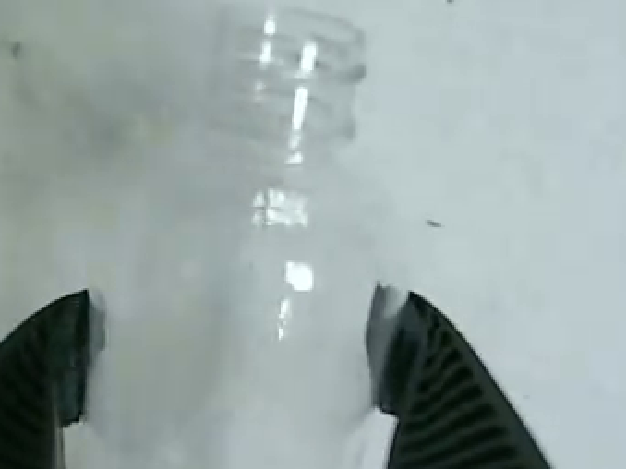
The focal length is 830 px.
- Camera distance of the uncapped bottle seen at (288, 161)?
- 141 mm
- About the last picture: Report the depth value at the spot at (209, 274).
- 141 mm
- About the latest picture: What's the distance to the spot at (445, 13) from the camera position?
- 143 mm
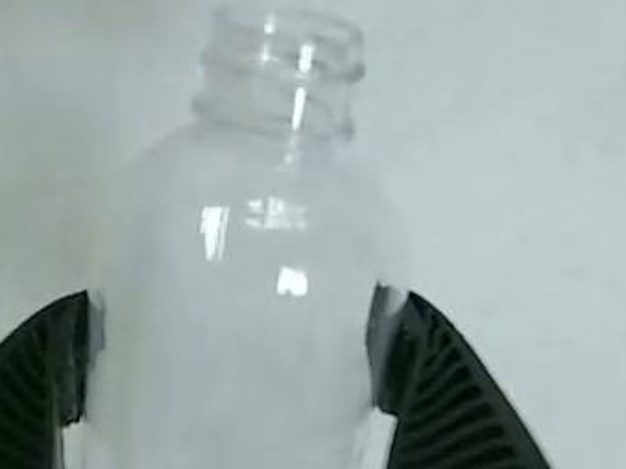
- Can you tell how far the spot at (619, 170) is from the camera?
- 200 mm
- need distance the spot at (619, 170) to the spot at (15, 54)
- 140 mm
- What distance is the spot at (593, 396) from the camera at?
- 225 mm
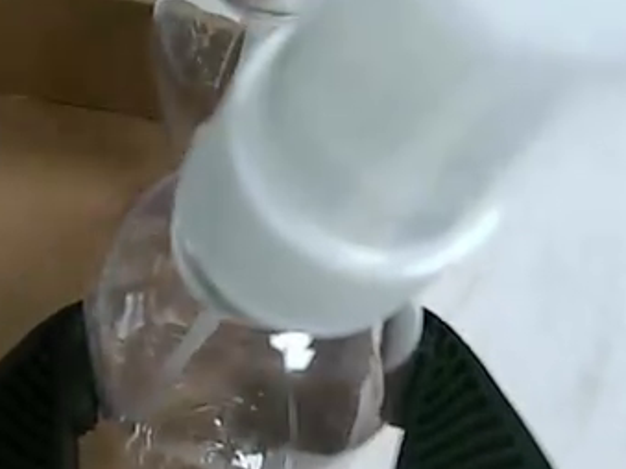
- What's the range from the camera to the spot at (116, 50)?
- 200 mm
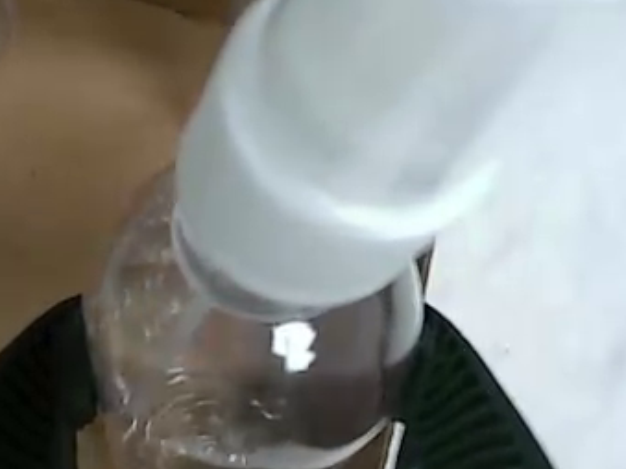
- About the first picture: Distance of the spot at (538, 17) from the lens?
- 147 mm
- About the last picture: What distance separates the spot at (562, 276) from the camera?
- 207 mm
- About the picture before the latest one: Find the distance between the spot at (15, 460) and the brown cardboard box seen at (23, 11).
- 126 mm
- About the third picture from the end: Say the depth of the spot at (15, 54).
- 176 mm
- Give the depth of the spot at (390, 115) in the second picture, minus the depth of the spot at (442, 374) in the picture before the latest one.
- 72 mm
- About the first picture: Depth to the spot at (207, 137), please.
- 139 mm
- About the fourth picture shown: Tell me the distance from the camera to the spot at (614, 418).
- 198 mm
